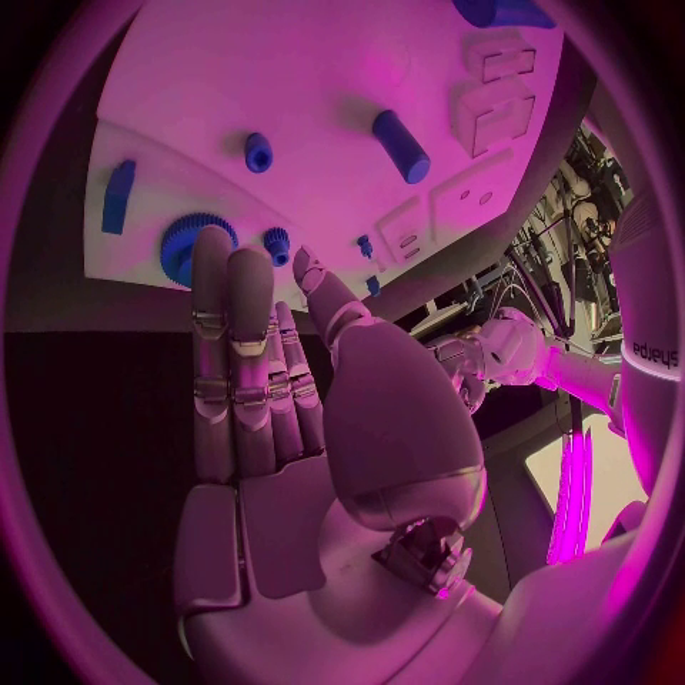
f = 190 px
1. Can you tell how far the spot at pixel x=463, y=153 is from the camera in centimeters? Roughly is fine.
12 centimetres
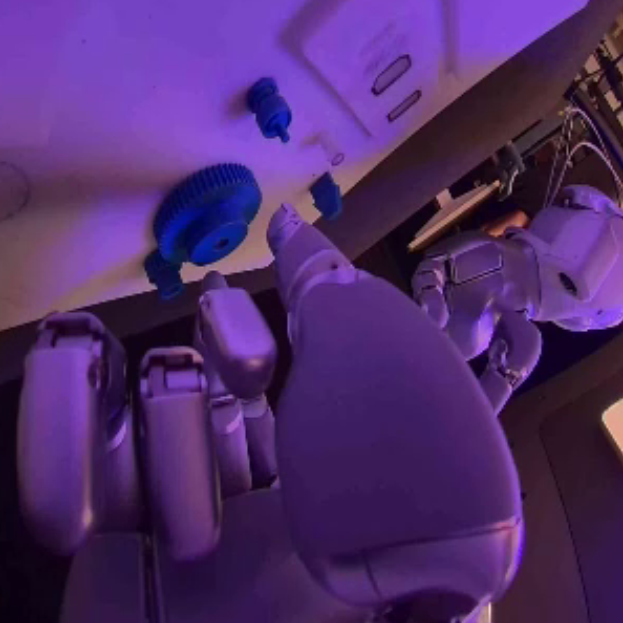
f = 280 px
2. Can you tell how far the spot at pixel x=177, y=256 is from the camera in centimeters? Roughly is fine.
14 centimetres
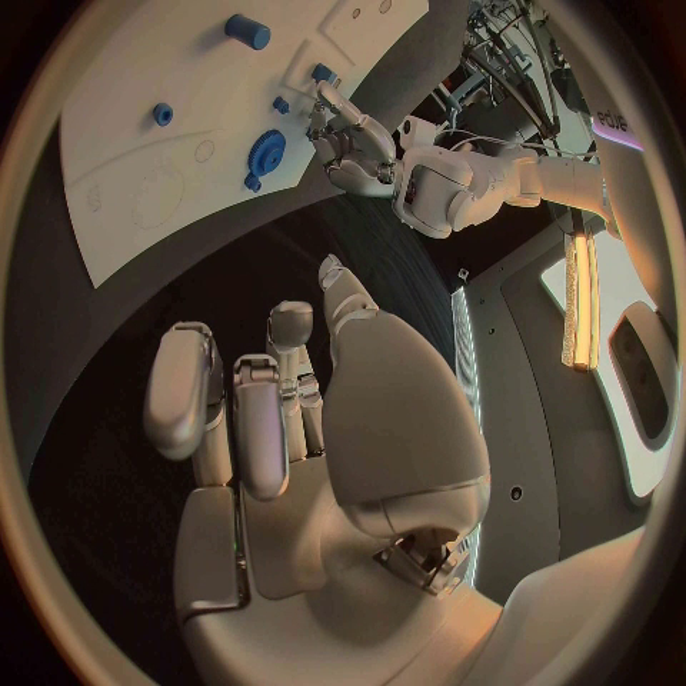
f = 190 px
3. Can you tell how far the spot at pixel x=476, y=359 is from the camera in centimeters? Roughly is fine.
161 centimetres
